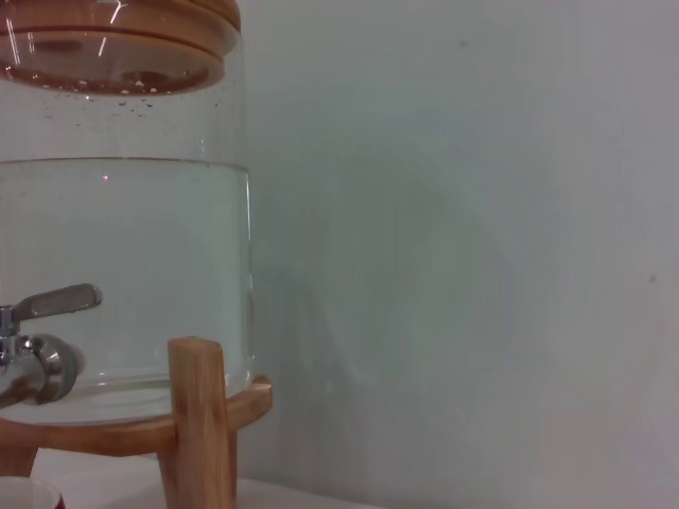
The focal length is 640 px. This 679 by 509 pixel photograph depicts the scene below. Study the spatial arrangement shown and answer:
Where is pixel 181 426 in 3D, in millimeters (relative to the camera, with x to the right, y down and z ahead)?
(-79, 82, 311)

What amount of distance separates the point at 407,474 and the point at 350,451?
0.154 feet

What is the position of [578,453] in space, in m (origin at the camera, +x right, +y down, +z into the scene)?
(0.140, 0.119, 0.393)

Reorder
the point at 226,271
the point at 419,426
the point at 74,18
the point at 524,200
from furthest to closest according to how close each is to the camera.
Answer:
the point at 419,426 > the point at 524,200 > the point at 226,271 > the point at 74,18

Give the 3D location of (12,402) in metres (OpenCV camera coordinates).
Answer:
(-0.147, 0.064, 0.286)

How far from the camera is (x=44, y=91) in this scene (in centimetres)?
31.1

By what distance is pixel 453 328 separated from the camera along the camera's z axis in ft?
1.40

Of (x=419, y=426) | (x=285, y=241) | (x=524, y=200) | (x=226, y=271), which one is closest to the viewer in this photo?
(x=226, y=271)

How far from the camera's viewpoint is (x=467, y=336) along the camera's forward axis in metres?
0.42

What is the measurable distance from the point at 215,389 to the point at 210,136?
13.7 centimetres

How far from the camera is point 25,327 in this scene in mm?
303

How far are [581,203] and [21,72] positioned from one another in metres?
0.31

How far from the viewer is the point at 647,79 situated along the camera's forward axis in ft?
1.18

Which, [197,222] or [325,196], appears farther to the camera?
[325,196]

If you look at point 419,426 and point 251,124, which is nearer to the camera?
point 419,426

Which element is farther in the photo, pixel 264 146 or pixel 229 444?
pixel 264 146

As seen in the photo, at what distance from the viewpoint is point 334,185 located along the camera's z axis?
0.47m

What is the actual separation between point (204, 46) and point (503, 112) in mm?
183

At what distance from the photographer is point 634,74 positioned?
1.189 ft

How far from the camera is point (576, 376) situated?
0.39m

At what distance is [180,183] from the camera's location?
33.2 centimetres

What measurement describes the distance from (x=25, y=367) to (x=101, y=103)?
130 mm

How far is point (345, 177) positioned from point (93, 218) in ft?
0.64
